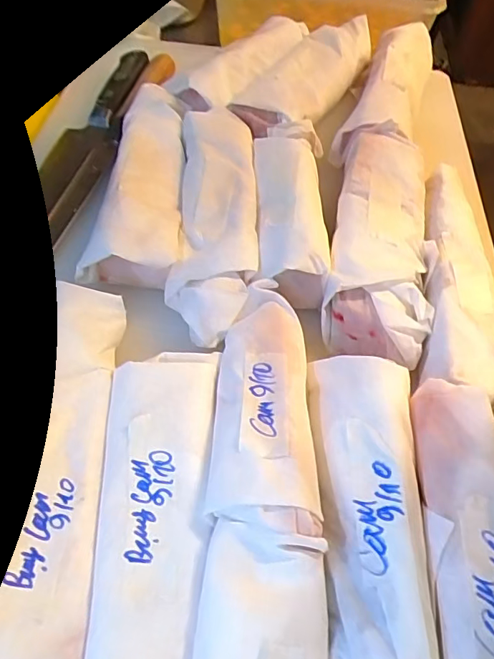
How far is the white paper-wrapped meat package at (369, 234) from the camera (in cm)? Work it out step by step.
Edge pixels: (396, 132), (363, 355)
Physical span ≈ 16.1 cm
Span in pixels = √((396 - 363)² + (355 - 132)²) = 225 px
Focal length ≈ 470 px
Depth = focal length × physical span / span in pixels = 470 × 16.1 / 225 = 33.6 cm
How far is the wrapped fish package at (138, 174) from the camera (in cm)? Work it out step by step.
Edge pixels: (166, 90), (105, 284)
Physical span ≈ 15.4 cm
Span in pixels = √((166 - 105)² + (284 - 90)²) = 203 px
Depth = focal length × physical span / span in pixels = 470 × 15.4 / 203 = 35.7 cm
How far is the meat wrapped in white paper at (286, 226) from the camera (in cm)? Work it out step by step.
Edge pixels: (289, 122), (297, 310)
Physical span ≈ 13.8 cm
Span in pixels = √((297 - 289)² + (310 - 122)²) = 188 px
Depth = focal length × physical span / span in pixels = 470 × 13.8 / 188 = 34.5 cm
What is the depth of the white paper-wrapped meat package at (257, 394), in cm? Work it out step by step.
Edge pixels: (263, 283), (241, 507)
Physical span ≈ 11.9 cm
Span in pixels = √((263 - 241)² + (507 - 283)²) = 225 px
Depth = focal length × physical span / span in pixels = 470 × 11.9 / 225 = 24.9 cm
